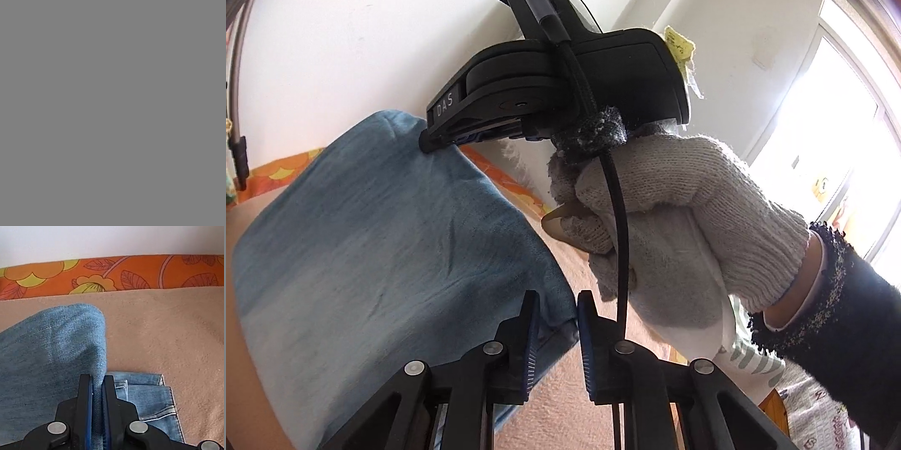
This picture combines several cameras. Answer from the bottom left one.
Straight-line distance, pixel <52, 247> to the bed at pixel <204, 341> in centimetres? Reply in plain English.
It comes to 27.7 centimeters.

Estimate the distance that separates pixel <73, 255> and pixel <16, 419>. In centimetres, please. Reply in plain English.
My estimate is 28.7 centimeters.

Please report the distance between the lens and the bed at pixel <204, 341>. In centimetres, please. Reply in plain English.
Close to 28.9 centimeters.

Which is the more faraway one, pixel <16, 419> or pixel <218, 351>? Reply in plain English.
It's pixel <218, 351>.

